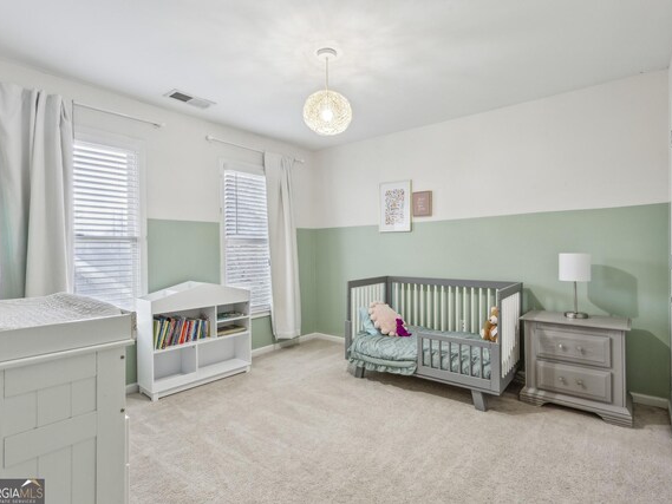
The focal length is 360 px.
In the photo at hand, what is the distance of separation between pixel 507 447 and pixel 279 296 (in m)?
2.84

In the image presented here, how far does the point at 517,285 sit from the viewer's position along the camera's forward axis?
307 centimetres

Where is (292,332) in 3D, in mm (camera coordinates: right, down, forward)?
(-515, 958, 4362)

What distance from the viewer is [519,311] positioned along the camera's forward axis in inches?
123

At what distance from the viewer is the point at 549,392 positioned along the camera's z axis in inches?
105

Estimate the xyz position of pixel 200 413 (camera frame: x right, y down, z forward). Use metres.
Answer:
(-0.99, 1.19, 2.71)

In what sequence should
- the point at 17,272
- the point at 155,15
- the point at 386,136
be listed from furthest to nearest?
1. the point at 386,136
2. the point at 17,272
3. the point at 155,15

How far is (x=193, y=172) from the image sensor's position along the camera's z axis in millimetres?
3650

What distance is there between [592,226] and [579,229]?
0.31ft

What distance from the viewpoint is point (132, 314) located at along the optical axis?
124 centimetres

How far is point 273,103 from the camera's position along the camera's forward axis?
3270 millimetres

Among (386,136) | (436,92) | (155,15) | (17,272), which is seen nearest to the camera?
(155,15)

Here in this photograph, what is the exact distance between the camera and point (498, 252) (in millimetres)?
3394

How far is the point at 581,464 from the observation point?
6.42 feet

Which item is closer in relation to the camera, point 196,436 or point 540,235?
point 196,436

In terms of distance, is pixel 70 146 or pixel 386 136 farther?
pixel 386 136

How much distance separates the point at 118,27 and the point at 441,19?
6.18 ft

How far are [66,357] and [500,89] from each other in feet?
10.8

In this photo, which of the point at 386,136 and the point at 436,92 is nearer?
the point at 436,92

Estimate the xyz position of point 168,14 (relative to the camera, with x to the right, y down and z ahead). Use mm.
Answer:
(-930, -1320, 2058)

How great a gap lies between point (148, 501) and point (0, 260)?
6.25ft

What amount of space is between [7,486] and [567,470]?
2373 millimetres

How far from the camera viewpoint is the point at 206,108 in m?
3.41
